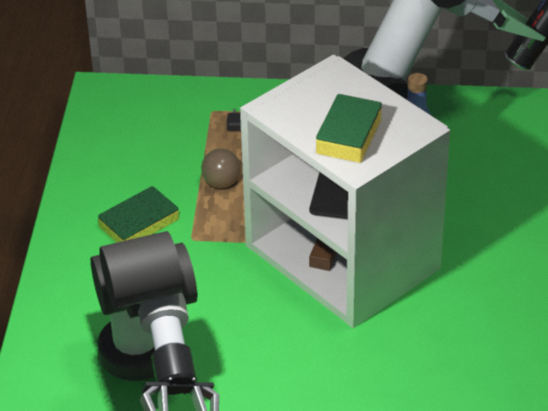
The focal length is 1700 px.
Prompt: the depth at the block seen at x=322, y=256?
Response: about 8.8 ft

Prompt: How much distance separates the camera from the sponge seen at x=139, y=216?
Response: about 9.1 ft

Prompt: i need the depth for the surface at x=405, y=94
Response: about 9.2 ft

